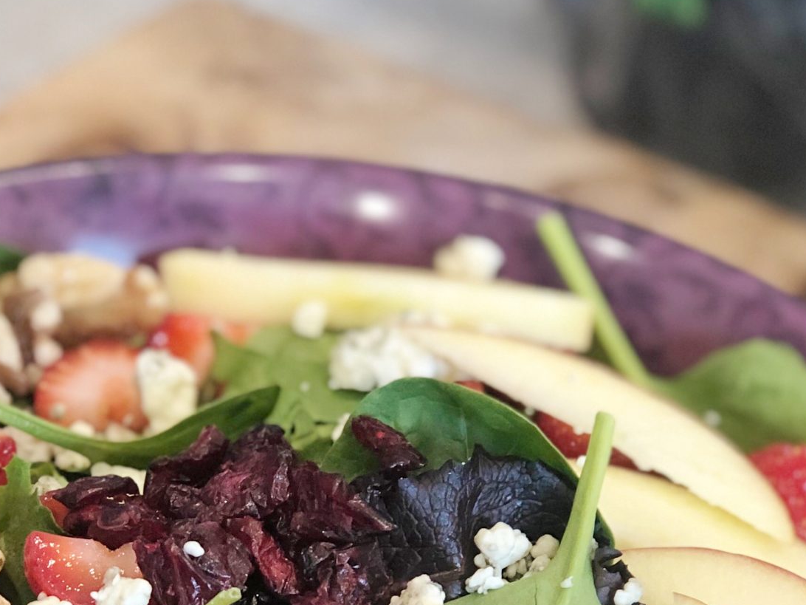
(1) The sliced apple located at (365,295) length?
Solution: Around 7.6 centimeters
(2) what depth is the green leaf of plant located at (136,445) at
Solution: Around 45.1 centimeters
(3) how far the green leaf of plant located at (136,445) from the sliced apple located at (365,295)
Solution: Around 6.5 centimeters
